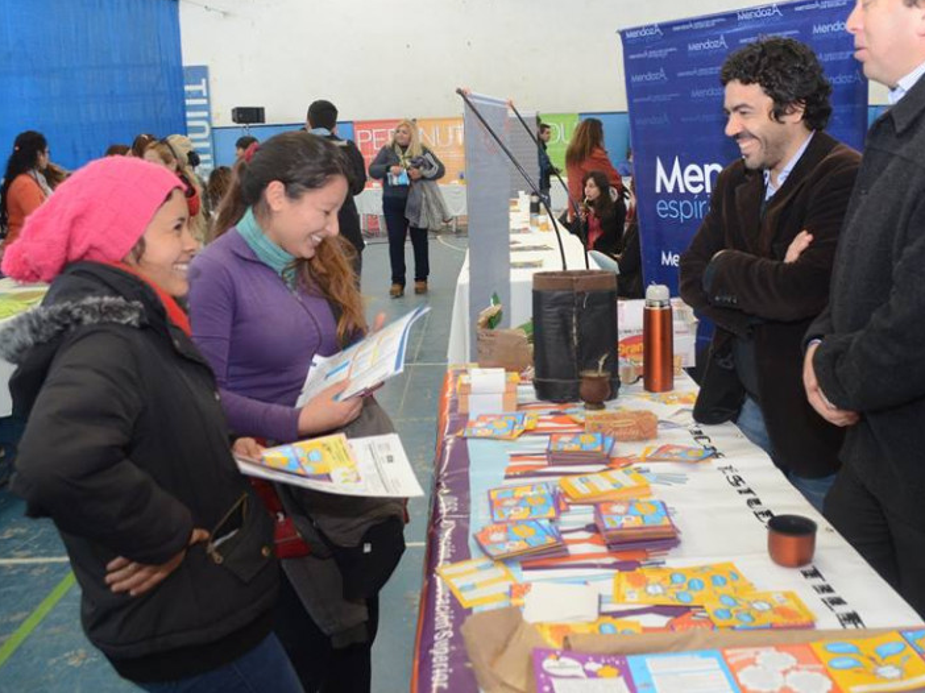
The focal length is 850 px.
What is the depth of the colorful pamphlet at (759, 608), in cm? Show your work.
Edges: (704, 612), (809, 609)
Physical span ≈ 14.2 cm
Apparent span = √((809 − 704)² + (612 − 609)²) = 105 px
Distance from the camera = focal length × physical span ÷ apparent span = 850 × 14.2 ÷ 105 = 115.0 cm
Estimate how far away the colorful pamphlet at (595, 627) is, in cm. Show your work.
Edges: (539, 635), (642, 625)
Physical span ≈ 13.6 cm
Apparent span = √((642 − 539)² + (635 − 625)²) = 103 px
Distance from the camera = focal length × physical span ÷ apparent span = 850 × 13.6 ÷ 103 = 112.2 cm
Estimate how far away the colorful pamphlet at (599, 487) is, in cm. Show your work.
Edges: (559, 492), (648, 479)
Physical span ≈ 16.4 cm
Apparent span = √((648 − 559)² + (492 − 479)²) = 90 px
Distance from the camera = focal length × physical span ÷ apparent span = 850 × 16.4 ÷ 90 = 154.9 cm
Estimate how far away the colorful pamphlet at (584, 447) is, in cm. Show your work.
Edges: (545, 450), (613, 448)
Physical span ≈ 13.8 cm
Apparent span = √((613 − 545)² + (450 − 448)²) = 68 px
Distance from the camera = focal length × physical span ÷ apparent span = 850 × 13.8 ÷ 68 = 172.5 cm
